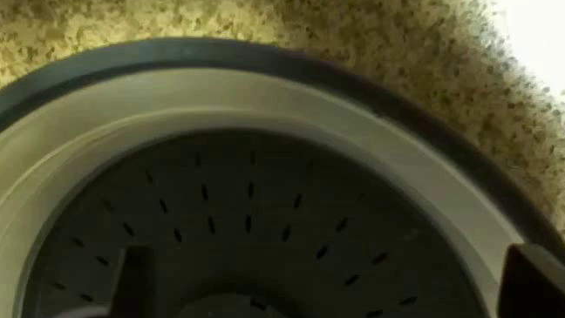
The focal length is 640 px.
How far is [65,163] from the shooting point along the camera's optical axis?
0.245 m

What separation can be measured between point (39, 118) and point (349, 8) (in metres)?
0.133

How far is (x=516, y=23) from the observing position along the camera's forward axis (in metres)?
0.266

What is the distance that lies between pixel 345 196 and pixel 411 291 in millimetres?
46

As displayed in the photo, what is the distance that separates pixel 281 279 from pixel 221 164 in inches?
2.11

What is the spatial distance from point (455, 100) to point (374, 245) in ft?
0.224

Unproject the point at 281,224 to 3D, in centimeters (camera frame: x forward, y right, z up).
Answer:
(25.9, -0.1, -2.7)

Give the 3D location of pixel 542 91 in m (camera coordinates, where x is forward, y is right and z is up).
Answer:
(0.266, 0.101, 0.026)

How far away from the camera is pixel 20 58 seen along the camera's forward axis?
0.962ft

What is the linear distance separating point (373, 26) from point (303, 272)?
0.105 metres

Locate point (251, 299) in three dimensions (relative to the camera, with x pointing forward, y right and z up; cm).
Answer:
(26.6, -1.3, -5.9)

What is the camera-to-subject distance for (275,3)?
277mm

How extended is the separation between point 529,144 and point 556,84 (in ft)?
0.081

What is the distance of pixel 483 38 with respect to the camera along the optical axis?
10.55 inches

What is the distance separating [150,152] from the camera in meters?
0.260

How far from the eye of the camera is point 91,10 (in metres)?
0.287

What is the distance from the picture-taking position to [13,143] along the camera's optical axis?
8.71 inches

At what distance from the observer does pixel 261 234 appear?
10.26 inches
